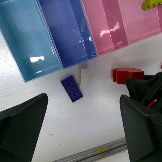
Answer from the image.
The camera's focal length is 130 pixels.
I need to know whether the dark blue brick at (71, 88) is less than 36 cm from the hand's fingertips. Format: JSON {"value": true}
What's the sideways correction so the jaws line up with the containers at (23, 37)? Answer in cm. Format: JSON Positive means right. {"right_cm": -13.4}
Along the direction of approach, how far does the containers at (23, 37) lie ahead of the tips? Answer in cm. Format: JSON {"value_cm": 17.3}
